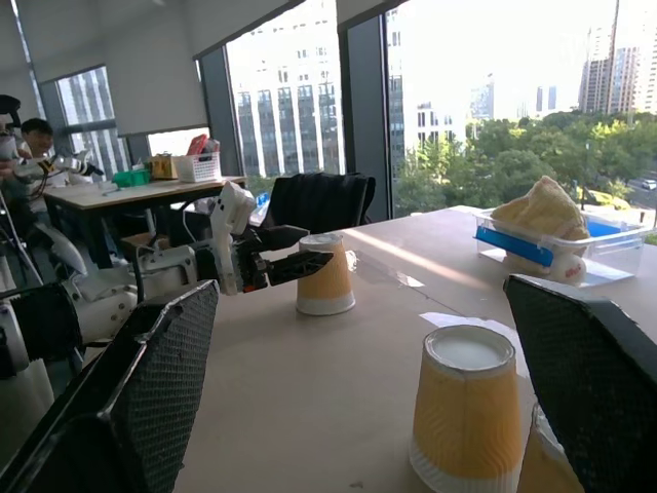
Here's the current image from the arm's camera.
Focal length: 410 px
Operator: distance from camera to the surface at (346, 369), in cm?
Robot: 37.4 centimetres.
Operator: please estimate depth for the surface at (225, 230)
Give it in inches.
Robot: 16.0 inches.
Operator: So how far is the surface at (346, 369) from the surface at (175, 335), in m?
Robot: 0.318 metres.
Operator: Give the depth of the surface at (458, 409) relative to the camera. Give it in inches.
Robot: 8.9 inches.
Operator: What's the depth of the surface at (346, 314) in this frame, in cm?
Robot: 48.3 centimetres.
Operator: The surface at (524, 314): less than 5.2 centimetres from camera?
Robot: No.
